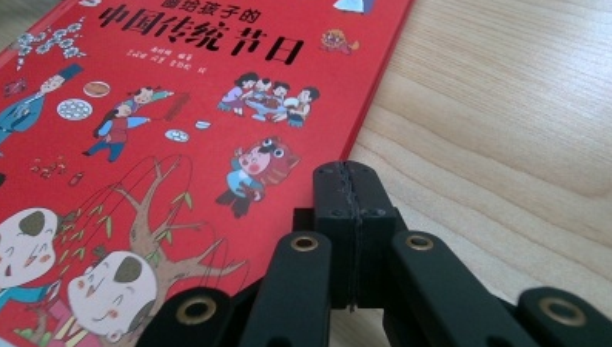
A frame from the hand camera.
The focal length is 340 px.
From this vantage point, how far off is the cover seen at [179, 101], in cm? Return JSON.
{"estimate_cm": 12}
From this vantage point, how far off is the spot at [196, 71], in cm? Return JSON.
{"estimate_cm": 13}
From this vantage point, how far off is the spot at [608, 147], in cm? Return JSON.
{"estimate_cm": 11}
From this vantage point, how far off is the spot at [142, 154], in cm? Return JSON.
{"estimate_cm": 10}
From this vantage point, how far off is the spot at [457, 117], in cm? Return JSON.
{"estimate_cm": 12}
